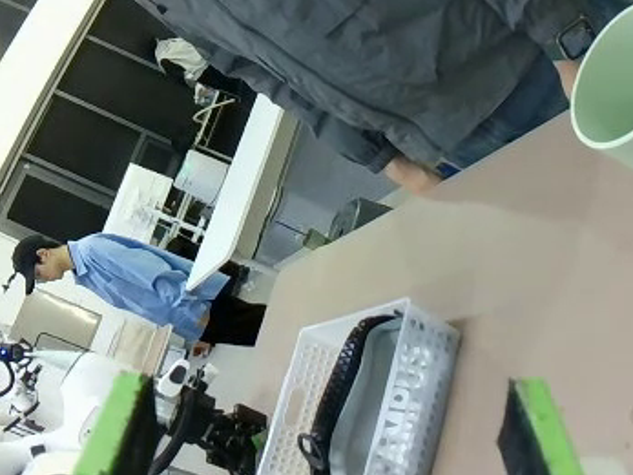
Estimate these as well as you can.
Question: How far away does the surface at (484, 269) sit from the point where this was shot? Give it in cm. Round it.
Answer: 78 cm

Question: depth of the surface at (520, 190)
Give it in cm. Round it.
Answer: 74 cm

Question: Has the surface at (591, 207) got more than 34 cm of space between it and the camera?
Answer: yes

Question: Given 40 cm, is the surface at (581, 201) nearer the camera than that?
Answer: no

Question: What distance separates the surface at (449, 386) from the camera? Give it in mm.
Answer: 720 mm

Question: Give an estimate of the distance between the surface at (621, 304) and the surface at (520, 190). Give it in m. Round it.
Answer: 0.26 m

